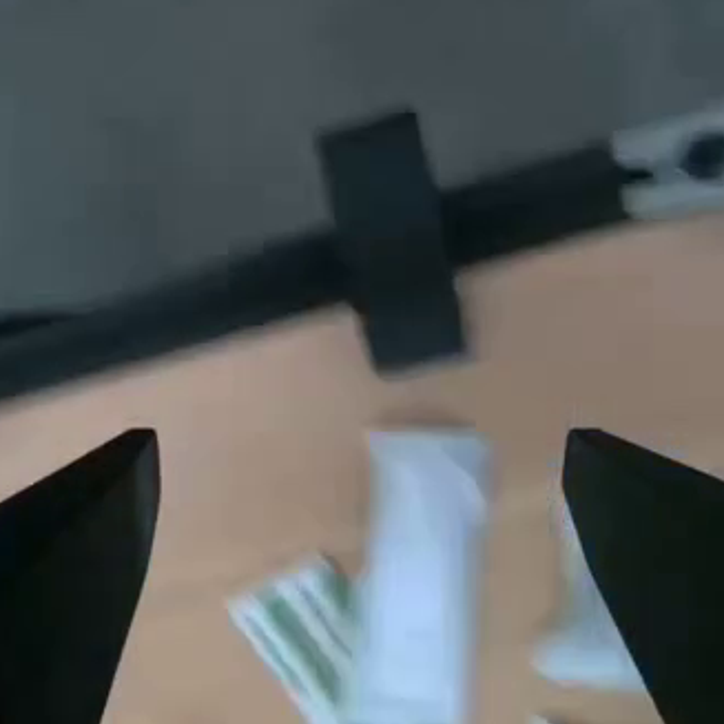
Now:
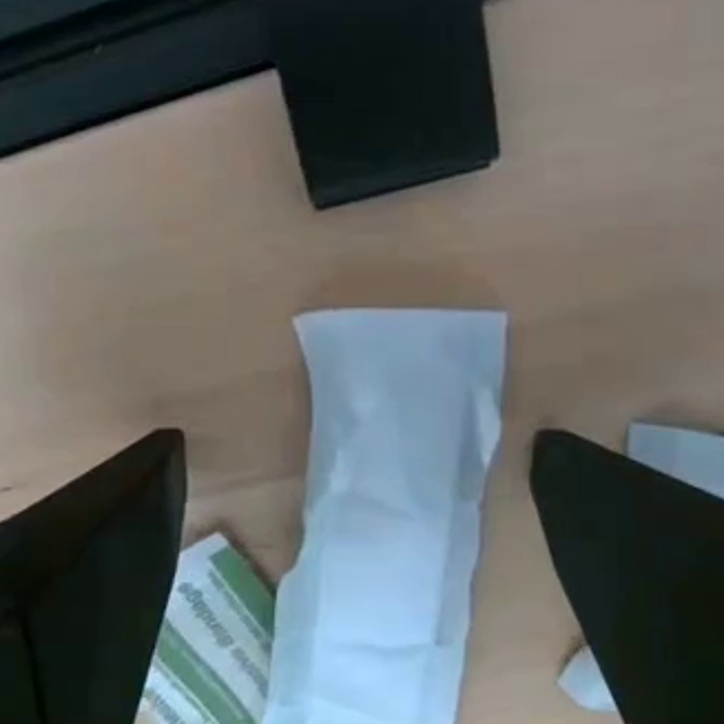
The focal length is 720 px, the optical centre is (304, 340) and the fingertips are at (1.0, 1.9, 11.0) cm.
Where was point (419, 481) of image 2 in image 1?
[436, 527]
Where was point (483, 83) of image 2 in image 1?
[456, 317]
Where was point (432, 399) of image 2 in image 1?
[441, 481]
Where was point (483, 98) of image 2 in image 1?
[457, 325]
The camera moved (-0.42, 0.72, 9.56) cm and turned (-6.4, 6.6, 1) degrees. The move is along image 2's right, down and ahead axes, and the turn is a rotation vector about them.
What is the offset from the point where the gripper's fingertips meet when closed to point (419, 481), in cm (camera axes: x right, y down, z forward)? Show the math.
Match in image 1: (436, 527)
Lens distortion: small
With the camera's turn undone = (436, 527) rotated by (6.4, -6.6, -1) degrees = (352, 440)
Disparity in x = 352 − 419 = -67 px
Pixels from centre = 352 − 304 = 48 px
Depth = (focal length × move right − pixels from centre × move ahead) ÷ disparity = (720 × (-0.42) − 48 × 9.56) ÷ (-67) = (-302.4 − 458.88) ÷ (-67) = -761.28 ÷ (-67) = 11.4 cm
Right of the camera = (x − centre x) × depth ÷ focal length = (419 − 304) × 11.4 ÷ 720 = 1.8 cm
Down from the camera = (y − centre y) × depth ÷ focal length = (481 − 340) × 11.4 ÷ 720 = 2.2 cm
From the fingertips = (right, down, depth) − fingertips = (1.8, 2.2, 11.4) − (1.0, 1.9, 11.0) = (0.8, 0.3, 0.4) cm
Would closing now pinch that exact spot? yes
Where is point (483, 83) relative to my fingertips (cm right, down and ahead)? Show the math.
Match in image 1: (456, 317)
Lens distortion: small
With the camera's turn undone = (456, 317) rotated by (6.4, -6.6, -1) degrees = (371, 235)
Disparity in y = 235 − 83 = 152 px
Pixels from centre = 235 − 340 = -105 px
Depth = (focal length × move down − pixels from centre × move ahead) ÷ disparity = (720 × 0.72 − (-105) × 9.56) ÷ 152 = (518.4 − (-1003.8)) ÷ 152 = 1522.2 ÷ 152 = 10.0 cm
Right of the camera = (x − centre x) × depth ÷ focal length = (483 − 304) × 10.0 ÷ 720 = 2.5 cm
Down from the camera = (y − centre y) × depth ÷ focal length = (83 − 340) × 10.0 ÷ 720 = -3.6 cm
From the fingertips = (right, down, depth) − fingertips = (2.5, -3.6, 10.0) − (1.0, 1.9, 11.0) = (1.5, -5.5, -1.0) cm
Would closing now pinch that exact spot? no
